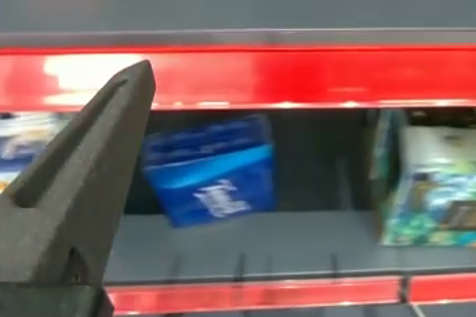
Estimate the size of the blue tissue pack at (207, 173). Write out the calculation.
Real size ≈ 13.4 cm
Opposite edges: (151, 185), (272, 160)
Size in pixels = √((272 − 151)² + (185 − 160)²) = 124 px
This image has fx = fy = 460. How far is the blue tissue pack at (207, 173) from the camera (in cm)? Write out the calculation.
Distance from the camera = focal length × real size ÷ size in pixels = 460 × 13.4 ÷ 124 = 49.7 cm
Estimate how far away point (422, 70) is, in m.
0.270
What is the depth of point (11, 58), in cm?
26.3
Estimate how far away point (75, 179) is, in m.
0.084
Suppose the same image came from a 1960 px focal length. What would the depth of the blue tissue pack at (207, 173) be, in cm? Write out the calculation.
Distance from the camera = focal length × real size ÷ size in pixels = 1960 × 13.4 ÷ 124 = 211.8 cm
